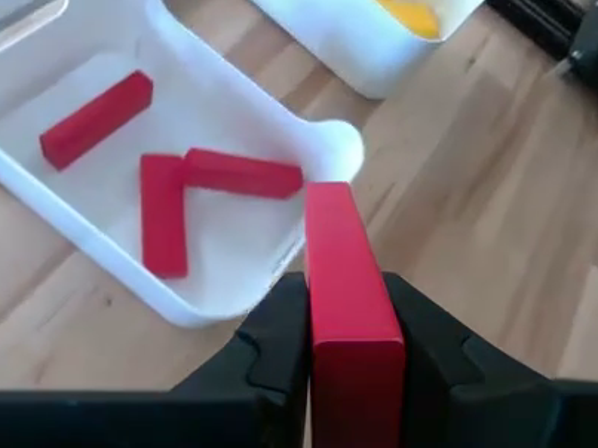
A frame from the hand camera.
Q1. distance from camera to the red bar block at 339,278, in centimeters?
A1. around 9 centimeters

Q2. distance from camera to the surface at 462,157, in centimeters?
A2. around 40 centimeters

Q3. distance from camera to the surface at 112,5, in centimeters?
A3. around 29 centimeters

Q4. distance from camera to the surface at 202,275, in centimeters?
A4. around 29 centimeters

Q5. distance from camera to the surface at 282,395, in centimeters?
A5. around 6 centimeters

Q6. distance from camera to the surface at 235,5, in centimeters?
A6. around 39 centimeters

